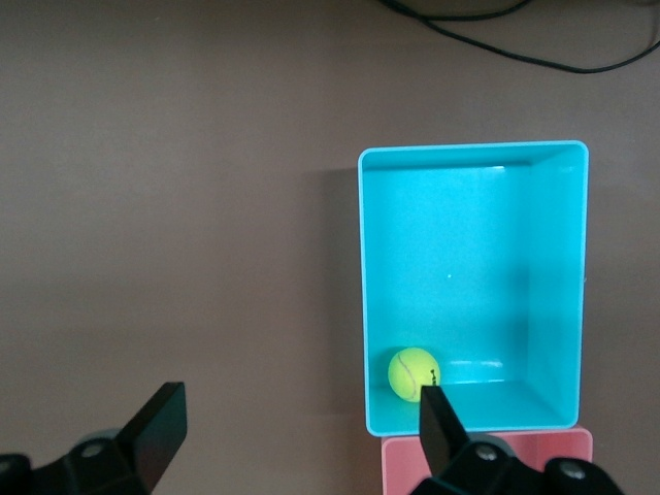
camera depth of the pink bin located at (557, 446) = 0.509 meters
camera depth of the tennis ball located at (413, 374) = 0.480 meters
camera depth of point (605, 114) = 0.504 meters
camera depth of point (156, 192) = 0.518 meters
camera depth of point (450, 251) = 0.524 meters
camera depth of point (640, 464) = 0.554 meters
